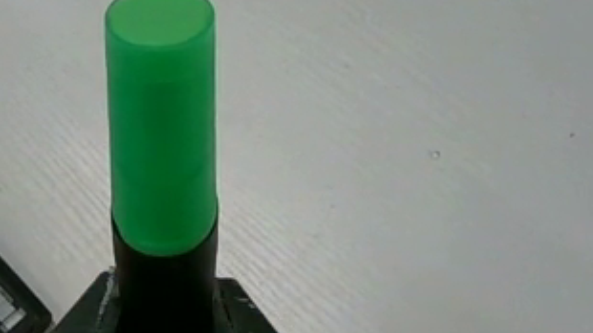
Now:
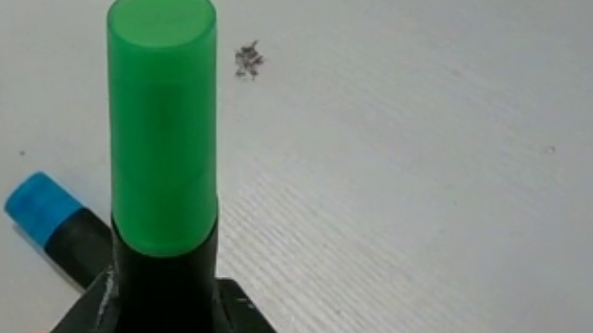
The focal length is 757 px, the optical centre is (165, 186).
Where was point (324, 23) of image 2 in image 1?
[213, 1]
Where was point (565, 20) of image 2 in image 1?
[462, 17]
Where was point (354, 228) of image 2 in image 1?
[226, 227]
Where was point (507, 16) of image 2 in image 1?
[404, 8]
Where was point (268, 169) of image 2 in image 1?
hidden
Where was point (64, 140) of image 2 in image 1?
out of view
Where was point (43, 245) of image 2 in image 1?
out of view
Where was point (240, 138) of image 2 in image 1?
hidden
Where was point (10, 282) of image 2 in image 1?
out of view
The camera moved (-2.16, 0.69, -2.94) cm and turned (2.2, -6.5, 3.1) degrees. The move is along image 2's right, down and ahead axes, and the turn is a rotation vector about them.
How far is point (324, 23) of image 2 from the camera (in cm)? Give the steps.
Match in image 1: (213, 1)
Lens distortion: small
With the camera's turn undone = (213, 1) rotated by (-2.2, 6.5, -3.1) degrees = (290, 25)
Disparity in x = 290 − 324 = -34 px
Pixels from centre = 290 − 165 = 125 px
Depth = (focal length × move right − pixels from centre × move ahead) / disparity = (757 × (-2.16) − 125 × (-2.94)) / (-34) = (-1635.12 − (-367.5)) / (-34) = -1267.62 / (-34) = 37.3 cm
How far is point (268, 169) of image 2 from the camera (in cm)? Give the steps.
Match in image 1: hidden, so can't triangulate
Estimated depth ≈ 33.5 cm
